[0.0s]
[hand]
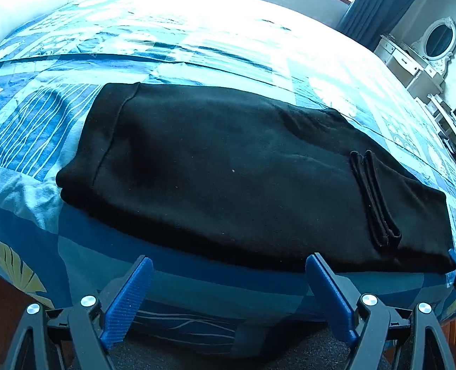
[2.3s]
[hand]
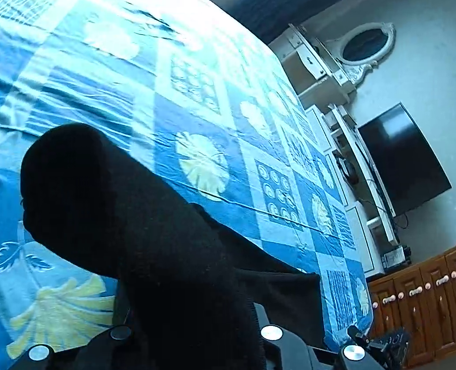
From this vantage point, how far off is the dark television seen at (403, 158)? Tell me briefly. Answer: It's about 177.6 centimeters away.
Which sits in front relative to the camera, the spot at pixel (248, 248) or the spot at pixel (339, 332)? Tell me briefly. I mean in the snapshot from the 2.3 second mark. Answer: Pretty sure it's the spot at pixel (248, 248).
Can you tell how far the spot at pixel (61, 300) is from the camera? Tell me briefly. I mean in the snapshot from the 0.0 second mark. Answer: I'd estimate 15.6 centimeters.
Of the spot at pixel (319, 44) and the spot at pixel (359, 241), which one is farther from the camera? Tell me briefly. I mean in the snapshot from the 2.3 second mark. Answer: The more distant is the spot at pixel (319, 44).
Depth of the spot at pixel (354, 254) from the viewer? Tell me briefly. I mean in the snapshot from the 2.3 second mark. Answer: Roughly 90.0 centimeters from the viewpoint.
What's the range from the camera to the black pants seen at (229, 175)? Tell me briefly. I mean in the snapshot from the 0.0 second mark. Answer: The depth is 17.5 centimeters.
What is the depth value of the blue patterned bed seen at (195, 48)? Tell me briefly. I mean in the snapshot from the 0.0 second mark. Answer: The depth is 35.2 centimeters.
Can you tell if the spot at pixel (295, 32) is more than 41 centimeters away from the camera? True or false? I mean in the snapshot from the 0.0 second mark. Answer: True
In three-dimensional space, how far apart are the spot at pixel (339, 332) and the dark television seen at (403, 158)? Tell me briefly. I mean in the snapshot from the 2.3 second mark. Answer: About 172.4 centimeters, straight-line.
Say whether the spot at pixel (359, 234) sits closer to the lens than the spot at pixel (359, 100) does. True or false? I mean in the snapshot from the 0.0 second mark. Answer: True
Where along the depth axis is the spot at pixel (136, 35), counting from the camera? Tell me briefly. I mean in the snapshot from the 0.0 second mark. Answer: Looks like 35.7 centimeters.
